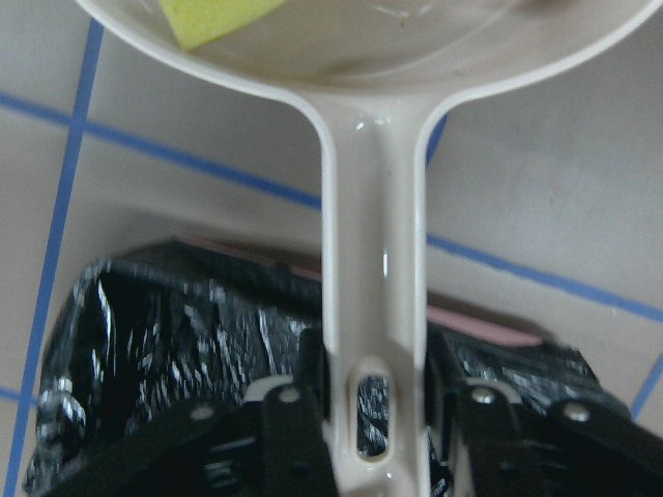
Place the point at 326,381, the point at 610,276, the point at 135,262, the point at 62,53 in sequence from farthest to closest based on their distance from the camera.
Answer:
the point at 610,276
the point at 62,53
the point at 135,262
the point at 326,381

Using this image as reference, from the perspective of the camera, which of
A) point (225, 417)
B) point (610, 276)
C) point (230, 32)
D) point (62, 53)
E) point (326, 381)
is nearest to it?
point (225, 417)

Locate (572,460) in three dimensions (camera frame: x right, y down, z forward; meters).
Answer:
(0.049, 0.044, 0.099)

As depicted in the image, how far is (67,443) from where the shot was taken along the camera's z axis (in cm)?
30.8

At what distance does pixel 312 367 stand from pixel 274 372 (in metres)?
0.174

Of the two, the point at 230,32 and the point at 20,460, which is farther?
the point at 20,460

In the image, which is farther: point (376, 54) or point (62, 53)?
point (62, 53)

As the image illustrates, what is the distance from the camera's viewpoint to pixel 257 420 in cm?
10.4

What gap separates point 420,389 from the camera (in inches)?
5.44

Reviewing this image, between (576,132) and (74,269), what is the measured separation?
37.2cm

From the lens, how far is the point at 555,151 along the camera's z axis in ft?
1.091

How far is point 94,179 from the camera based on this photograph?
0.340 metres

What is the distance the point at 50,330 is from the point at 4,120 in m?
0.155

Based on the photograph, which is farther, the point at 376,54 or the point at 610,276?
the point at 610,276

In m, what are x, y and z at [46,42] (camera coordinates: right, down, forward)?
(-0.196, -0.138, 0.322)

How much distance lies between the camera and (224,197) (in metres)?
0.341

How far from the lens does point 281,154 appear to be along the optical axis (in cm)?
33.6

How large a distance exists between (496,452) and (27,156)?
0.365 metres

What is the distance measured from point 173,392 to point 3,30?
0.267 metres

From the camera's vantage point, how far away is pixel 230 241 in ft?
1.142

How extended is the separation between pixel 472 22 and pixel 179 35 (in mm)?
99

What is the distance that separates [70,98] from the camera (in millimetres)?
330

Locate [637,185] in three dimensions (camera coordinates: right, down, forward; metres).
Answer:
(0.212, -0.043, 0.336)
